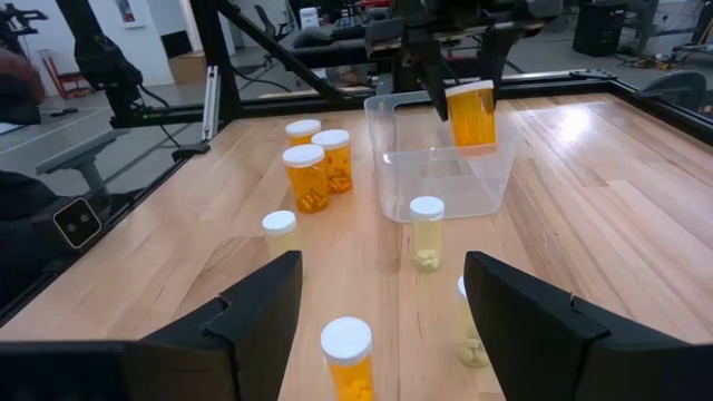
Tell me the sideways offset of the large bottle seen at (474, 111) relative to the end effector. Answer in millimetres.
Right: 102 millimetres
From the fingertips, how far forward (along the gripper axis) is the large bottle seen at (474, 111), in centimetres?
Approx. 25.4 centimetres
